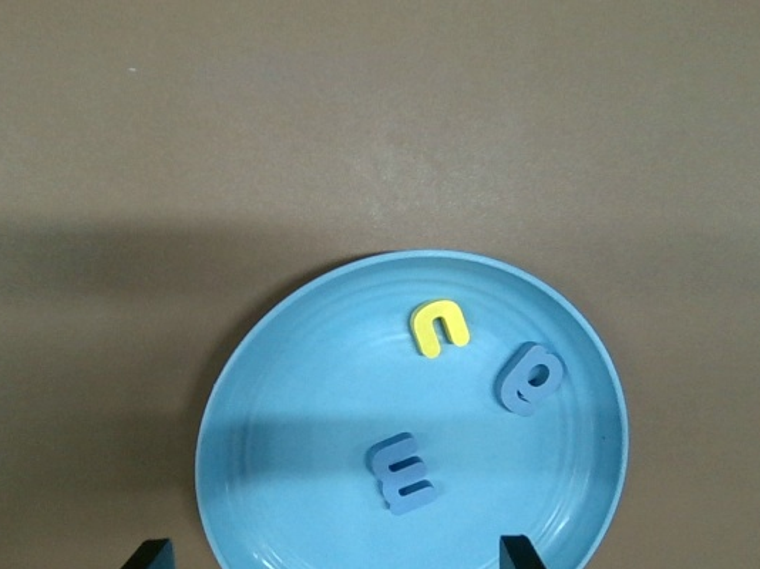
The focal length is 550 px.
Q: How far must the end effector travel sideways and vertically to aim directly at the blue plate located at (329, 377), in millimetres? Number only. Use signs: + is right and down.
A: [-9, -34]
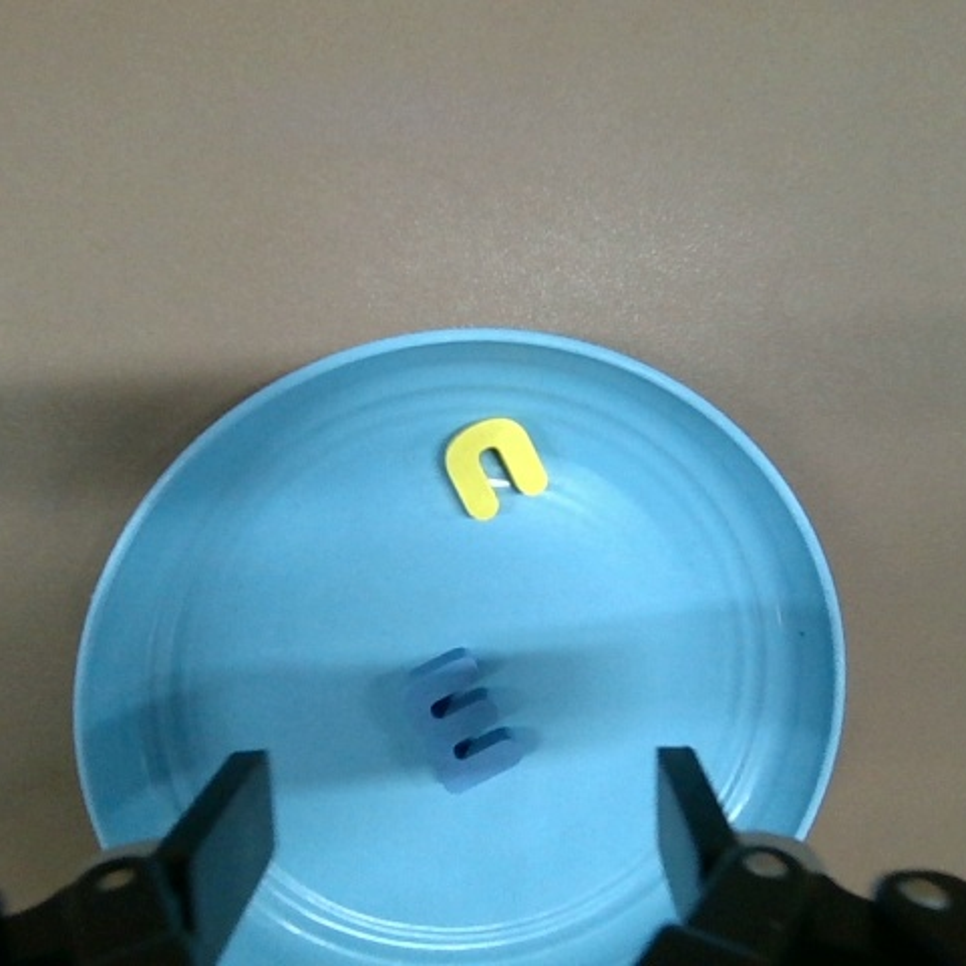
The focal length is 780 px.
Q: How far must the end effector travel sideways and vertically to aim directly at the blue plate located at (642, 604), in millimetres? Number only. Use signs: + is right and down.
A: [+47, -19]
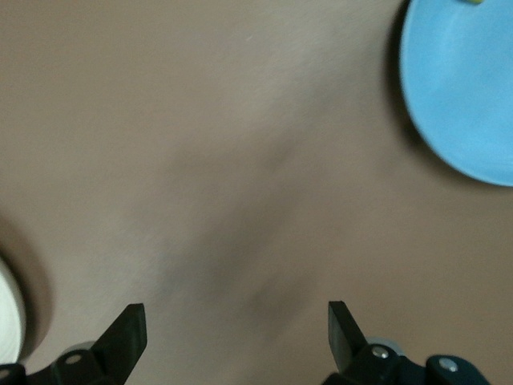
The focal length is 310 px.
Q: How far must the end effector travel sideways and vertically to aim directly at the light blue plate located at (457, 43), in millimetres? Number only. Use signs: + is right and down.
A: [+160, -163]
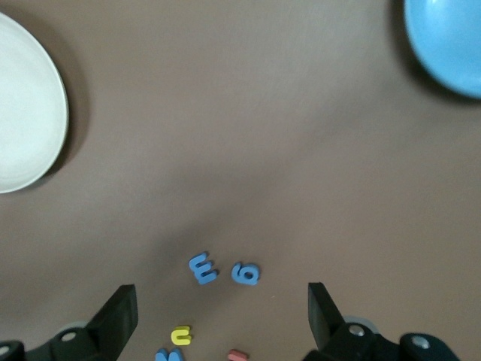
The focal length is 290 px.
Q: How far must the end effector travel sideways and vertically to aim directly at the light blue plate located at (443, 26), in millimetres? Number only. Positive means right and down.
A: [+217, -201]
